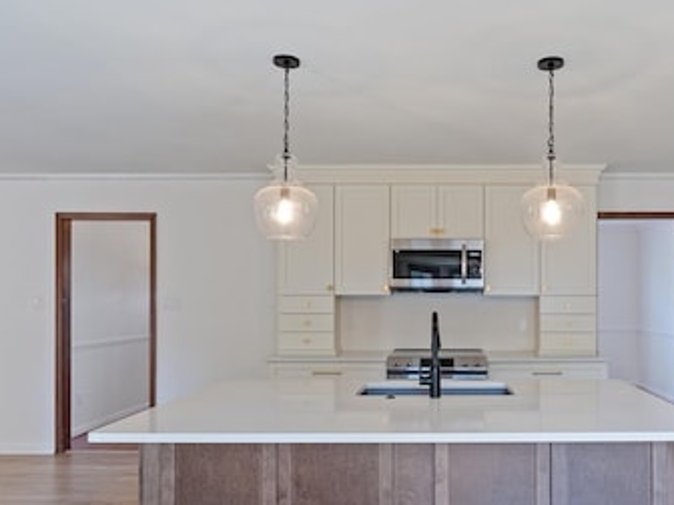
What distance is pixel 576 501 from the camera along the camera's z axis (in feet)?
7.64

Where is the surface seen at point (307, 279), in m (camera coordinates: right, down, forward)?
(-0.20, 0.21, 5.27)

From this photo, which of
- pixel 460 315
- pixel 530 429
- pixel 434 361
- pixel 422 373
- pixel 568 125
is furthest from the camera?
pixel 460 315

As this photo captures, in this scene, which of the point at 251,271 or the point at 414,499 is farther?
the point at 251,271

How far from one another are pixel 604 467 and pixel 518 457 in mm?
319

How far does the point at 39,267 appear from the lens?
6.01m

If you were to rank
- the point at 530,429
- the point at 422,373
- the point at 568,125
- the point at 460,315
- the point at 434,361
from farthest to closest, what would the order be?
the point at 460,315 → the point at 422,373 → the point at 568,125 → the point at 434,361 → the point at 530,429

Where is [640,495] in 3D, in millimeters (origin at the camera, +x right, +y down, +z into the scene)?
(1102, 887, 2295)

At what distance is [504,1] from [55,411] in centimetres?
505

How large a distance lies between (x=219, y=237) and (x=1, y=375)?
2.11 metres

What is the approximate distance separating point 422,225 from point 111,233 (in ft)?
11.7

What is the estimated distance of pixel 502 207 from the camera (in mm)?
5081

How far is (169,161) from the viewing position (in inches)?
209

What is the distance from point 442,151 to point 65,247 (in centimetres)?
330

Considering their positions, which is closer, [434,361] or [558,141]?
[434,361]

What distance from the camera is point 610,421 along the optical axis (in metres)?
2.30

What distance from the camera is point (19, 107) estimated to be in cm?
396

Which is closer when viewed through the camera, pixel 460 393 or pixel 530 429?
pixel 530 429

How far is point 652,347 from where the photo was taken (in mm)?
7517

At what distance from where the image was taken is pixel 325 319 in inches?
206

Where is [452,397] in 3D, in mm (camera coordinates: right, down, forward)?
(539, 676, 3085)

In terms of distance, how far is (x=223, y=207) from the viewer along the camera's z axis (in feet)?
19.0

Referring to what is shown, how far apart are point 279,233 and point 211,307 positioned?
2.82 m
